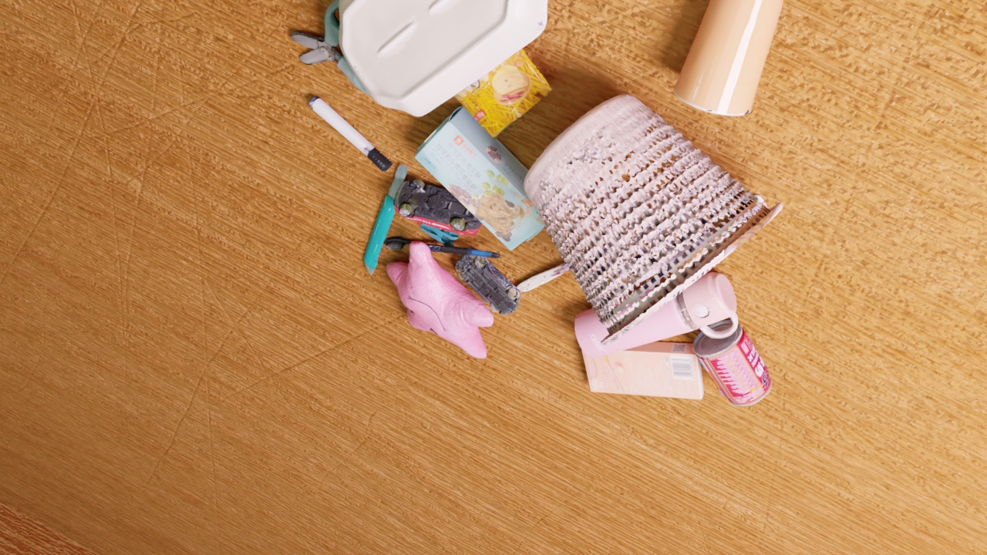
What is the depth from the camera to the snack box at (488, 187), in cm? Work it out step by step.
Edge pixels: (435, 129), (541, 231)
Real span across the view: about 17.9 cm
Span in pixels = sqrt((541 - 435)^2 + (231 - 129)^2) = 147 px
Focal length: about 710 px
Distance = focal length * real span / span in pixels = 710 * 17.9 / 147 = 86.5 cm
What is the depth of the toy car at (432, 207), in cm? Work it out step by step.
Edge pixels: (396, 195), (481, 223)
Real span across the view: about 11.6 cm
Span in pixels = sqrt((481 - 396)^2 + (223 - 195)^2) = 89 px
Distance = focal length * real span / span in pixels = 710 * 11.6 / 89 = 92.5 cm
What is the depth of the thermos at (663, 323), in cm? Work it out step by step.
Edge pixels: (576, 338), (733, 290)
Real span across the view: about 20.8 cm
Span in pixels = sqrt((733 - 576)^2 + (338 - 290)^2) = 164 px
Distance = focal length * real span / span in pixels = 710 * 20.8 / 164 = 90.0 cm
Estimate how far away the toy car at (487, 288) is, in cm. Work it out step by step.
Edge pixels: (461, 256), (515, 309)
Real span across the view: about 10.5 cm
Span in pixels = sqrt((515 - 461)^2 + (309 - 256)^2) = 76 px
Distance = focal length * real span / span in pixels = 710 * 10.5 / 76 = 98.1 cm
